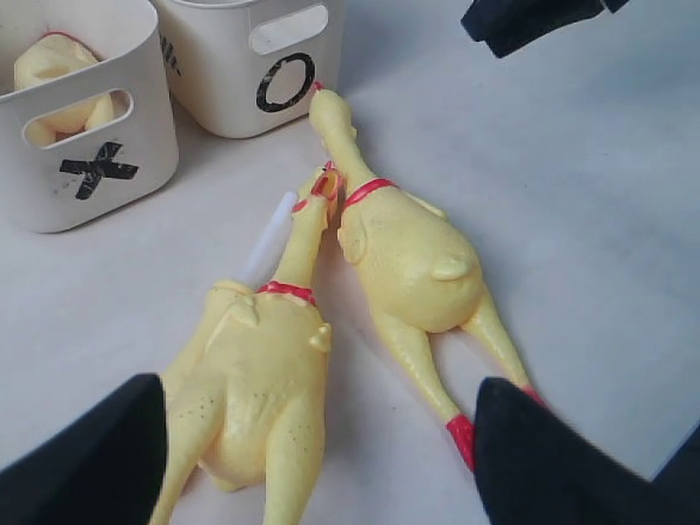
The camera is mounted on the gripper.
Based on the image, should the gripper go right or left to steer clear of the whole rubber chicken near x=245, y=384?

Right.

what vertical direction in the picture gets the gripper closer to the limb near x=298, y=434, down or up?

Down.

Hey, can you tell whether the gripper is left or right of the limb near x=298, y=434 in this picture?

Right.

